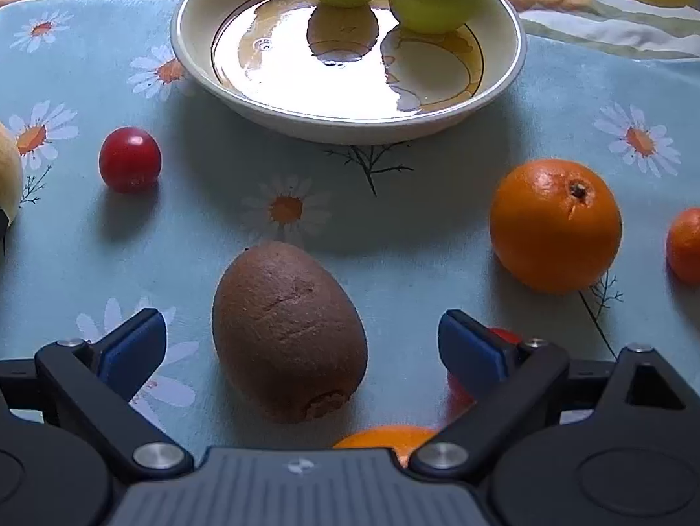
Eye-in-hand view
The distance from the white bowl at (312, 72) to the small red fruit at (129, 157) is 11.1 centimeters.
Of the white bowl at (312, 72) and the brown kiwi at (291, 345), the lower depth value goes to the brown kiwi.
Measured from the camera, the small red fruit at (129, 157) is 20.9 centimeters away.
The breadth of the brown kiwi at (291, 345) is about 4.6 centimeters.
